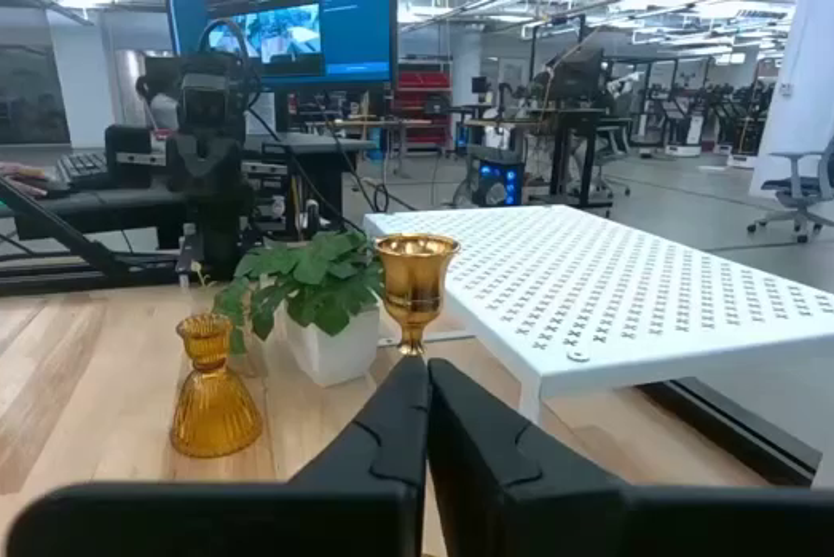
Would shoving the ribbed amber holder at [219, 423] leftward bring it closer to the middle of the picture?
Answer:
no
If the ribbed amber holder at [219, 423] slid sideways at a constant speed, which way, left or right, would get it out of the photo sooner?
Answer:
left
